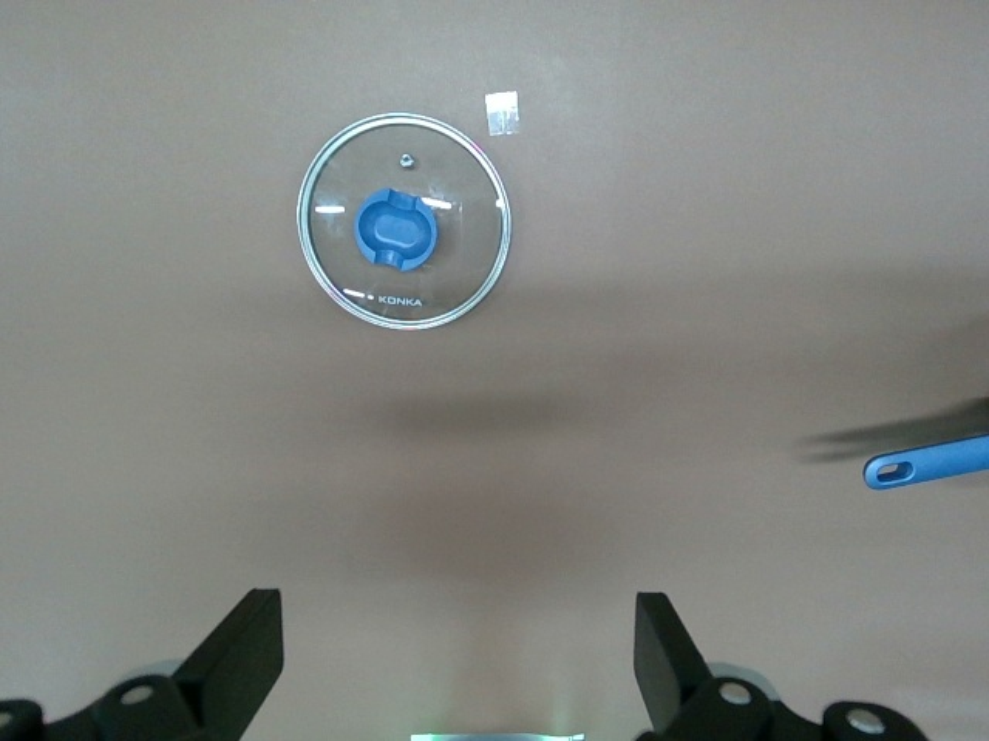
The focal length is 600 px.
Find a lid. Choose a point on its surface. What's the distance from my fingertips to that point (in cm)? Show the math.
Where the fingertips would meet: pixel (461, 603), depth ≈ 16.4 cm
Lid: pixel (404, 201), depth ≈ 44.8 cm
Forward = object depth − fingertip depth = 44.8 − 16.4 = 28.4 cm
Right of the fingertips ≈ -6.1 cm
Down from the fingertips ≈ -19.4 cm
Distance = √(forward² + right² + down²) = √(28.4² + (-6.1)² + (-19.4)²) = 34.9 cm
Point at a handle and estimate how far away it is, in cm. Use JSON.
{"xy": [963, 456], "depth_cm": 47.2}
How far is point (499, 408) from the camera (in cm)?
53.9
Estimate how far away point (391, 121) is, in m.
0.46
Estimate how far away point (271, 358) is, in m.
0.52
